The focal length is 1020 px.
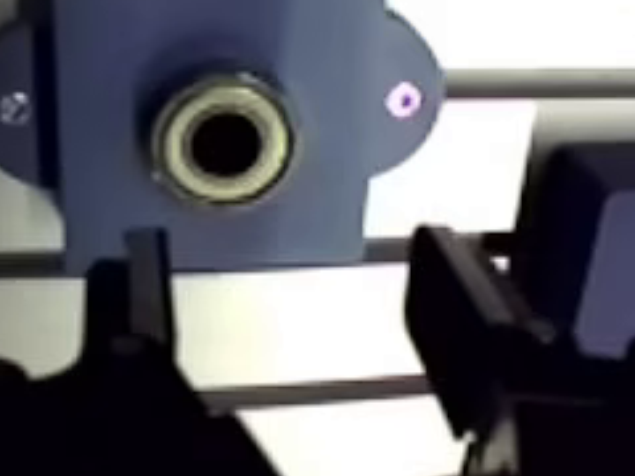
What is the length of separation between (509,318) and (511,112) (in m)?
0.135

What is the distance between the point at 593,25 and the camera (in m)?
0.267

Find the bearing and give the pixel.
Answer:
(220, 141)

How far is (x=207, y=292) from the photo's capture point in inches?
11.13

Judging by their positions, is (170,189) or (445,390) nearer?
(445,390)

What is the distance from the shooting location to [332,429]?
31.9 cm

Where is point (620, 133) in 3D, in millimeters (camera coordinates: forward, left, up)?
(287, -89, 29)

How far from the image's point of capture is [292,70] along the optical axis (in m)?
0.230

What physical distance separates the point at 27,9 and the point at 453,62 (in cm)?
11.0

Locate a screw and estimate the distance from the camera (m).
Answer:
[14,107], 0.233 m

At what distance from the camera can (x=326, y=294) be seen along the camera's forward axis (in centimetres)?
29.1

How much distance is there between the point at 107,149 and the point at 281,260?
0.053m

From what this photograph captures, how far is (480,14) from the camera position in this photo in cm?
25.8

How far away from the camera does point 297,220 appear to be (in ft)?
0.817

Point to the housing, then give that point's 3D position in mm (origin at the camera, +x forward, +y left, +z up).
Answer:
(109, 40), at (217, 45, 43)

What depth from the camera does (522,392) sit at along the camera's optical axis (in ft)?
0.413

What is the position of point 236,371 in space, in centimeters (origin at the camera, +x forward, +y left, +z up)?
(29.8, 2.3, -3.9)

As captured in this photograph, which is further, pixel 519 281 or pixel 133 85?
pixel 519 281

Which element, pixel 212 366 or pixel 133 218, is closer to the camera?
pixel 133 218

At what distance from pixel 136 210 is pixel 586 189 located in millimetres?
120
